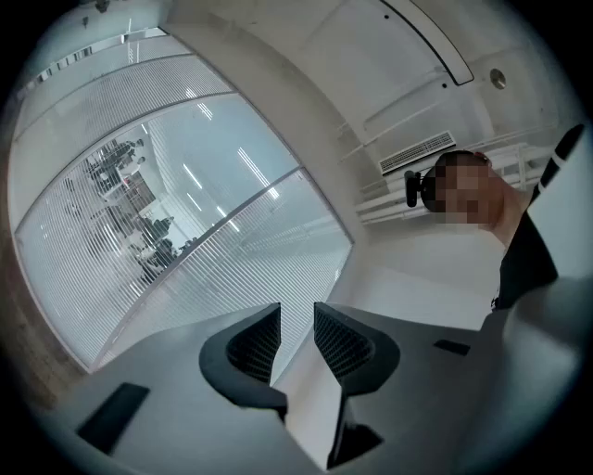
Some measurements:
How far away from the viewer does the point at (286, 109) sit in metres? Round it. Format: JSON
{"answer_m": 1.3}
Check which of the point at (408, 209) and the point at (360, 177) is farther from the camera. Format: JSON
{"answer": "point at (360, 177)"}
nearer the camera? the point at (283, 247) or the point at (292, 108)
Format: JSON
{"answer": "point at (283, 247)"}
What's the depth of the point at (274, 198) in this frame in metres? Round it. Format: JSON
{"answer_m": 1.0}
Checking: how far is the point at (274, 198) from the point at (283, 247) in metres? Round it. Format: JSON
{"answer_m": 0.4}
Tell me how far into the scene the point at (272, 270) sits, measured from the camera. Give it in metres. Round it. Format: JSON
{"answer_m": 0.9}
